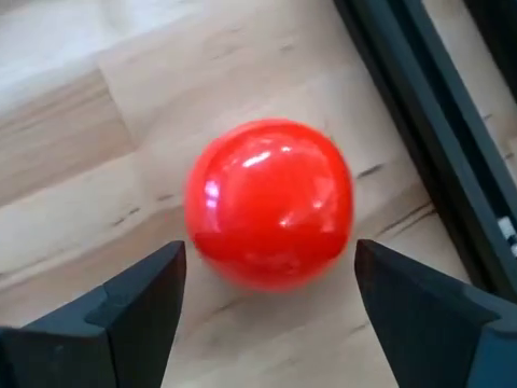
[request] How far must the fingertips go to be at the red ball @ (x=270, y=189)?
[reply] The separation between the fingertips and the red ball @ (x=270, y=189) measures 2.2 cm.
